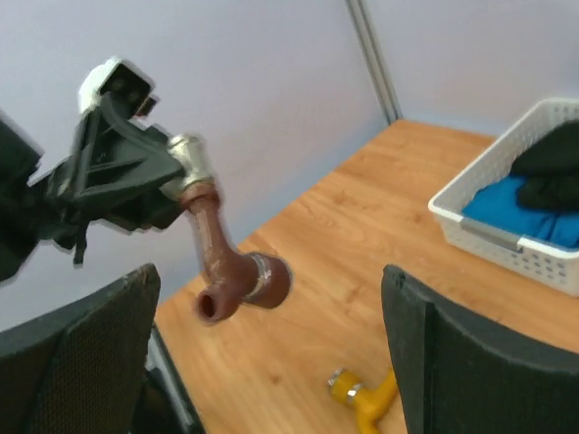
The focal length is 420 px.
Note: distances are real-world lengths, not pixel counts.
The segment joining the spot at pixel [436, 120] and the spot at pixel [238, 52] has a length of 447 millimetres.
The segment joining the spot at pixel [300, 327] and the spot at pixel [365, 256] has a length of 159 millimetres.
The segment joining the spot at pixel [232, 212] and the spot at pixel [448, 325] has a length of 831 millimetres.
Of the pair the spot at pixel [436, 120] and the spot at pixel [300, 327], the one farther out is the spot at pixel [436, 120].
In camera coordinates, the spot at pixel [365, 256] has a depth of 689 millimetres.
